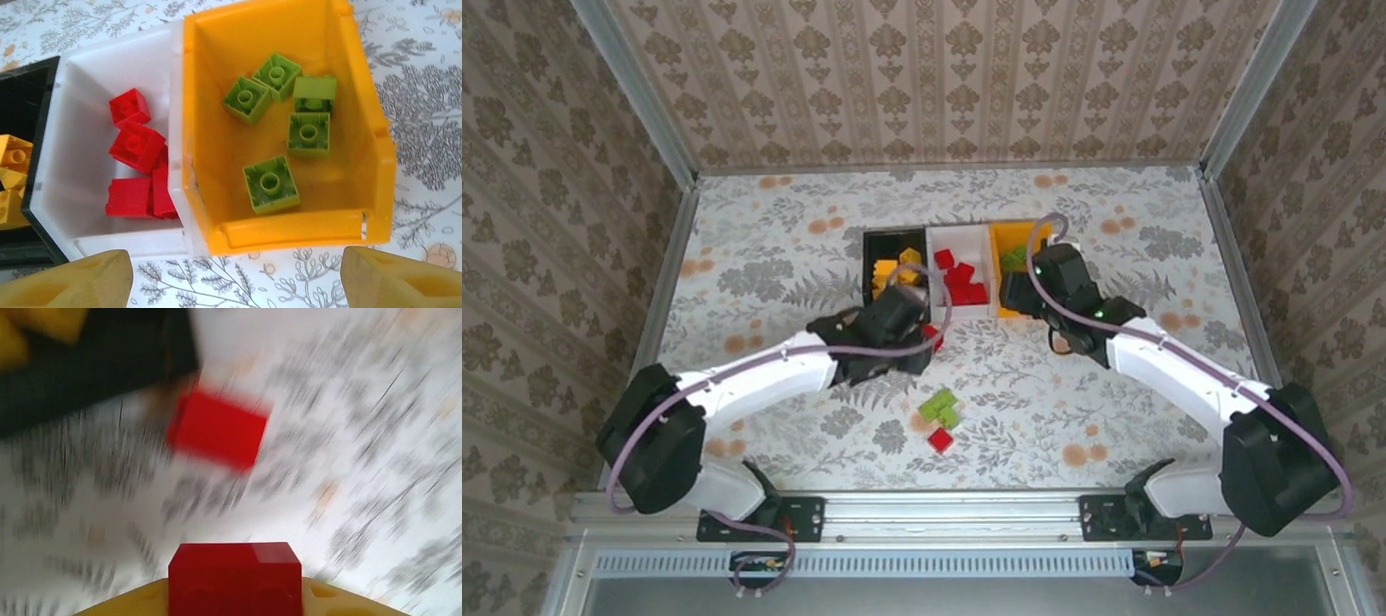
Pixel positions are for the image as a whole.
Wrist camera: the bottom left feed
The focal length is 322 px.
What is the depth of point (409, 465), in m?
0.196
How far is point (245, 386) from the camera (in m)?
0.184
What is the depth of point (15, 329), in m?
0.147
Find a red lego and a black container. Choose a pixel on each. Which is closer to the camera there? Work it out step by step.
Red lego: pixel (234, 603), depth ≈ 7.2 cm
Black container: pixel (68, 377), depth ≈ 13.2 cm
Depths: 7.2 < 13.2
Closer to the camera: red lego
